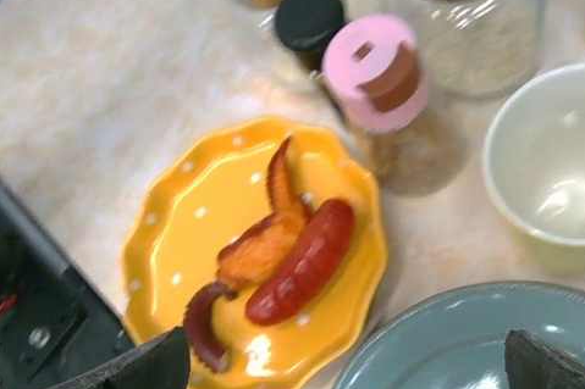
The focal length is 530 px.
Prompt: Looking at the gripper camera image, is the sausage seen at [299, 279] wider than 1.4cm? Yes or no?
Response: Yes

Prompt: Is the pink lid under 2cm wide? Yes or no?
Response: No

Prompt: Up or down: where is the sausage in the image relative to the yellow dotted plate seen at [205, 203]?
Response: Down

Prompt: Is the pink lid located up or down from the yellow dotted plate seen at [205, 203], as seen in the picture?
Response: Up

